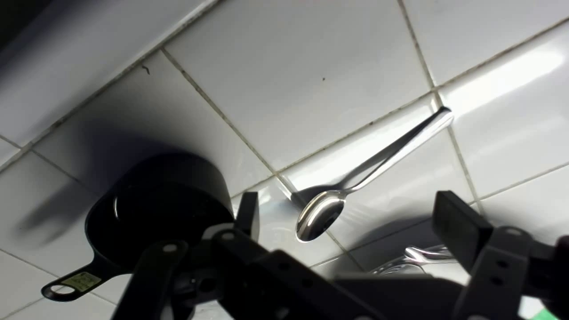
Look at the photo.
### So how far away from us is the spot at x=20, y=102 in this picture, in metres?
0.176 metres

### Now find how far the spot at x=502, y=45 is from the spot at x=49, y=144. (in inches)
10.3 inches

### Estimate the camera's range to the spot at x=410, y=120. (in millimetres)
198 millimetres

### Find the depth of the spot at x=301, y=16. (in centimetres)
15.6 centimetres

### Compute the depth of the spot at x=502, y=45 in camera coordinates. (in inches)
6.7 inches

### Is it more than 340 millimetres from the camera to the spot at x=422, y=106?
nope

